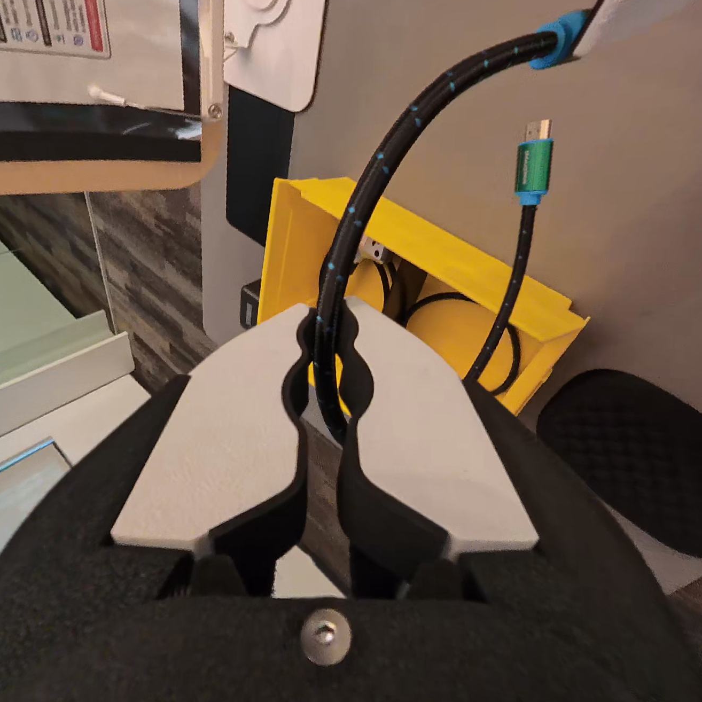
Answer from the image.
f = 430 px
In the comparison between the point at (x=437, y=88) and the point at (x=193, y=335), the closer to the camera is the point at (x=437, y=88).
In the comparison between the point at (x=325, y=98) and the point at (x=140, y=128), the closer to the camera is the point at (x=140, y=128).
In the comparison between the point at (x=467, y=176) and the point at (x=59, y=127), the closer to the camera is the point at (x=59, y=127).
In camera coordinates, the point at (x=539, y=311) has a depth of 0.342 m.
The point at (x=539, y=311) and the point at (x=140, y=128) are 0.362 m apart.
